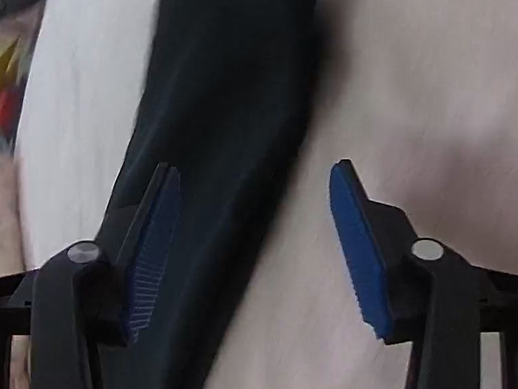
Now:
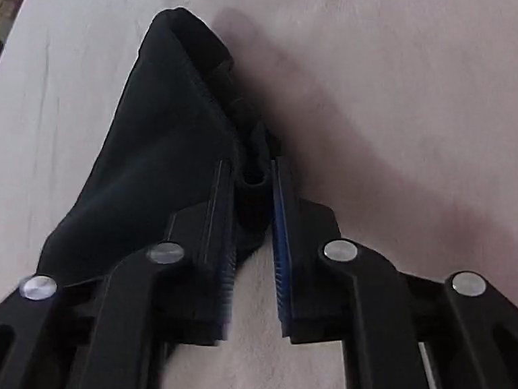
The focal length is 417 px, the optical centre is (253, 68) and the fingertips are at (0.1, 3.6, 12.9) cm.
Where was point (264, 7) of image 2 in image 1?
out of view
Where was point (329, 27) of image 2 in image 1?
out of view
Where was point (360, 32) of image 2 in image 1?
out of view
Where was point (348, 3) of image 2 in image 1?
out of view
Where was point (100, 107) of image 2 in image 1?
[132, 88]
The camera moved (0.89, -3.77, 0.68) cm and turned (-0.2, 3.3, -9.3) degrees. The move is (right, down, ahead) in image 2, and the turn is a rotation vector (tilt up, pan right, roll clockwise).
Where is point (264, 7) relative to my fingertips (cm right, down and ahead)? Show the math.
In image 1: out of view, so can't triangulate
Depth by eye ≈ 20.4 cm
Right of the camera = (x − centre x) × depth / focal length = (264 − 253) × 20.4 / 417 = 0.5 cm
Down from the camera = (y − centre y) × depth / focal length = (7 − 68) × 20.4 / 417 = -3.0 cm
Offset = (right, down, depth) − fingertips = (0.5, -3.0, 20.4) − (0.1, 3.6, 12.9) = (0.4, -6.6, 7.5) cm
Would the fingertips close on that exact spot? no
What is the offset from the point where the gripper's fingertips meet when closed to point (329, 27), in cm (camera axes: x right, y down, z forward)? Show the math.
In image 1: out of view, so can't triangulate
Depth by eye ≈ 16.7 cm
Right of the camera = (x − centre x) × depth / focal length = (329 − 253) × 16.7 / 417 = 3.0 cm
Down from the camera = (y − centre y) × depth / focal length = (27 − 68) × 16.7 / 417 = -1.6 cm
Offset = (right, down, depth) − fingertips = (3.0, -1.6, 16.7) − (0.1, 3.6, 12.9) = (2.9, -5.2, 3.8) cm
Would the fingertips close on that exact spot? no
